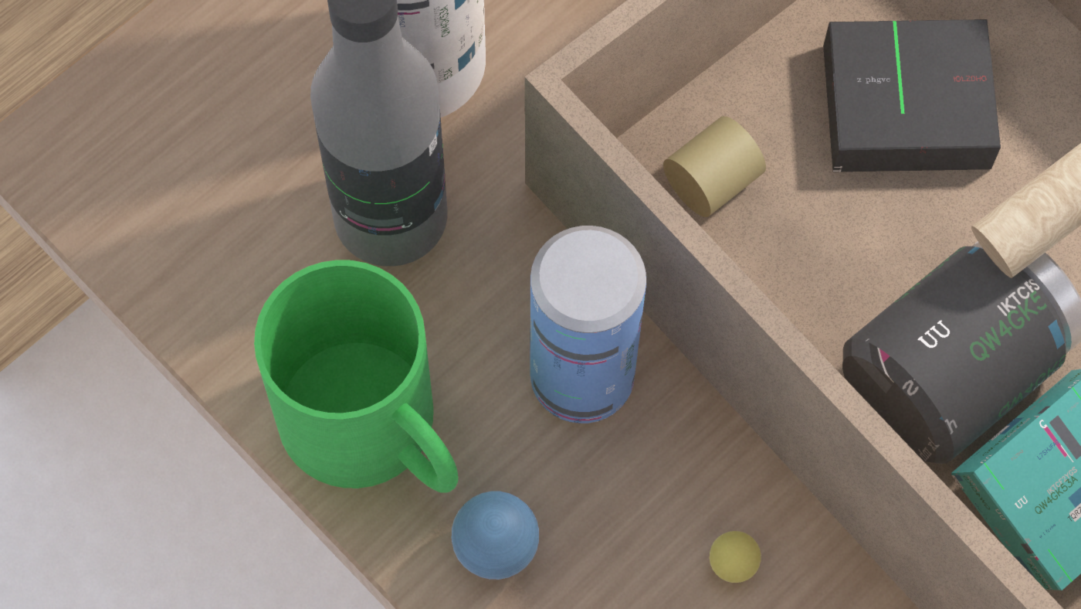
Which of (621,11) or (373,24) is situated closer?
(373,24)

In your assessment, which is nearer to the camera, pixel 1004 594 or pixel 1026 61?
pixel 1004 594

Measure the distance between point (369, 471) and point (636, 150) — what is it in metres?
0.23

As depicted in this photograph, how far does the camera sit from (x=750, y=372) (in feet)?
3.65

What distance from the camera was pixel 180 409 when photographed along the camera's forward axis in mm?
2020

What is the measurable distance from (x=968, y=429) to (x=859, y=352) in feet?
0.21

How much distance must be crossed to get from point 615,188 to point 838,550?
0.701 feet

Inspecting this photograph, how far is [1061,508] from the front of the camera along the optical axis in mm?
1112

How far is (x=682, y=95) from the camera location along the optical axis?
1.24 meters

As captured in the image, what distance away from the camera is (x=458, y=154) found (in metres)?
1.23

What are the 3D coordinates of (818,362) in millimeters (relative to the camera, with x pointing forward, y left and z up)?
(1053, -127, -26)

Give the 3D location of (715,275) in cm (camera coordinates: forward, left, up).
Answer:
(106.9, -8.1, 1.3)

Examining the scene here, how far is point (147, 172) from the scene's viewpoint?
4.002 feet

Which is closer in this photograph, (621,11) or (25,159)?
(621,11)

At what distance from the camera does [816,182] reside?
3.992 ft

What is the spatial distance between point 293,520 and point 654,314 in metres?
0.87

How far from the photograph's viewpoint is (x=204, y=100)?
1236 millimetres
